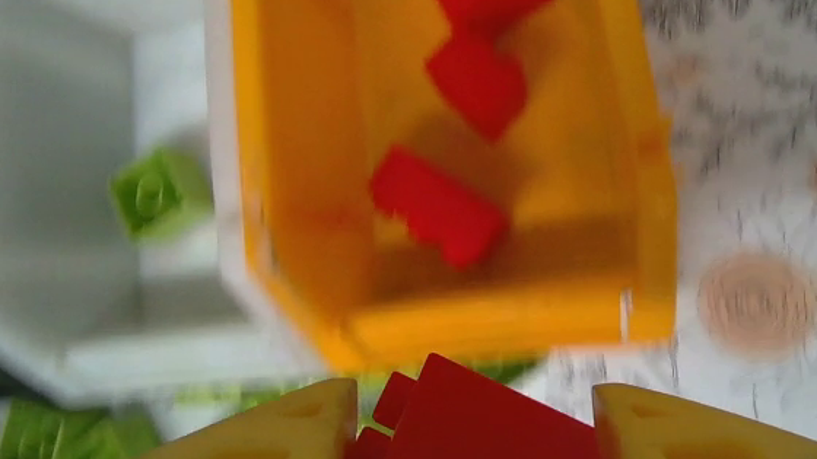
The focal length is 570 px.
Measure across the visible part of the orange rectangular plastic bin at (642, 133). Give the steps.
Actual span ≈ 13.1 cm
Edges: (213, 115), (652, 81)
Apparent span = √((652 - 213)² + (115 - 81)²) = 440 px
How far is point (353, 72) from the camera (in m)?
0.242
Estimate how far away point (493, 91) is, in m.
0.200
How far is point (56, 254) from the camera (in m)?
0.226
